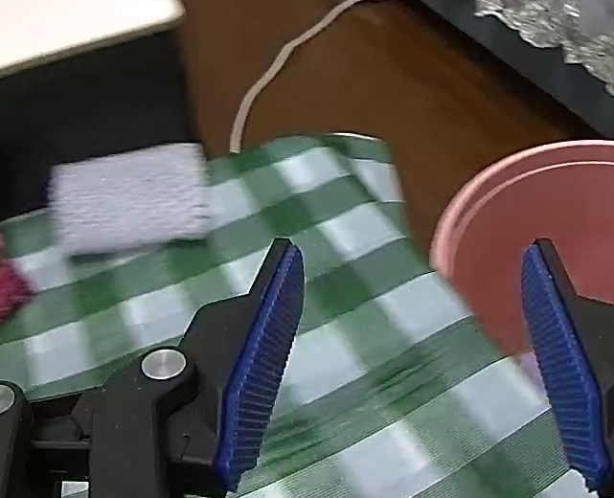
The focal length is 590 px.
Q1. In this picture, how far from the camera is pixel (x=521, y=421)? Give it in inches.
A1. 9.1

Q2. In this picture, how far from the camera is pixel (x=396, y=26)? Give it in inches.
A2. 43.3

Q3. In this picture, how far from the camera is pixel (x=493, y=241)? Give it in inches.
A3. 16.2

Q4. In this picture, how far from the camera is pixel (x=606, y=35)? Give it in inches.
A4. 24.4

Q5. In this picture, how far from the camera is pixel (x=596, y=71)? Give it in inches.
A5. 26.0

